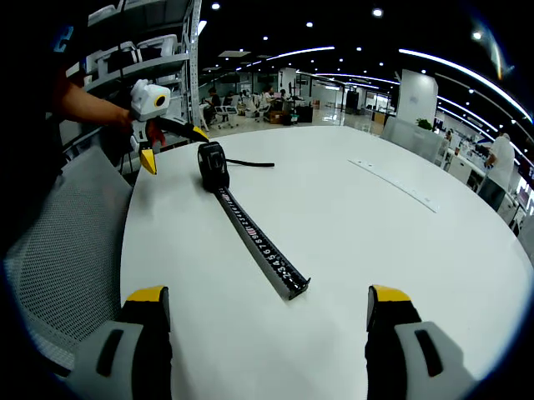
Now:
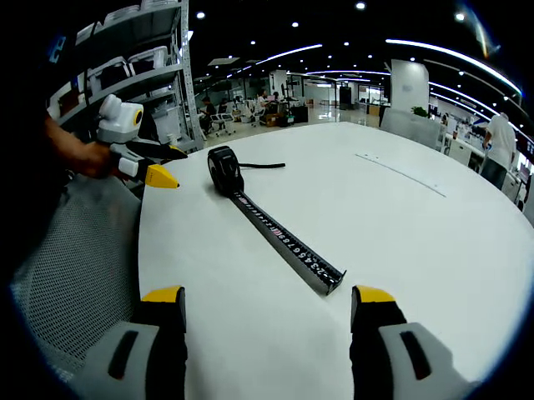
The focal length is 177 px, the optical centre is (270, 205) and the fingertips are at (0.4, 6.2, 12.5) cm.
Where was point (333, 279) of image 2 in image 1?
[298, 284]
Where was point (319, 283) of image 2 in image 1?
[283, 287]
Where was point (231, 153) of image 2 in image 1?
[219, 150]
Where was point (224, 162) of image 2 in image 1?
[212, 158]
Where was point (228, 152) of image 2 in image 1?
[216, 148]
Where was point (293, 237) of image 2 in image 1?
[265, 239]
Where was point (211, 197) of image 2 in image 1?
[197, 192]
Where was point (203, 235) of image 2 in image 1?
[183, 228]
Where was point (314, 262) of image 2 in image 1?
[282, 266]
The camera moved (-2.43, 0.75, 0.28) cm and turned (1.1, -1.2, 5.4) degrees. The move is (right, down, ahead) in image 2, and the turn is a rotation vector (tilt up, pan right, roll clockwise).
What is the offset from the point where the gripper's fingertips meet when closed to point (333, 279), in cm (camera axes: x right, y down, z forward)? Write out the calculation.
Match in image 1: (298, 284)
Lens distortion: too large to triangulate
Depth ≈ 15.5 cm
Right of the camera ≈ 6.2 cm
Down from the camera ≈ 7.2 cm
Offset = (right, down, depth) − fingertips = (6.2, 7.2, 15.5) − (0.4, 6.2, 12.5) = (5.8, 1.0, 3.0) cm
Is that point where the fingertips would close? no
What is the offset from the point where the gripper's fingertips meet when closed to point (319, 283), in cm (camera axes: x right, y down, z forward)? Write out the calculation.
Match in image 1: (283, 287)
Lens distortion: too large to triangulate
Depth ≈ 15.9 cm
Right of the camera ≈ 4.9 cm
Down from the camera ≈ 7.8 cm
Offset = (right, down, depth) − fingertips = (4.9, 7.8, 15.9) − (0.4, 6.2, 12.5) = (4.5, 1.6, 3.4) cm
Is that point where the fingertips would close? no
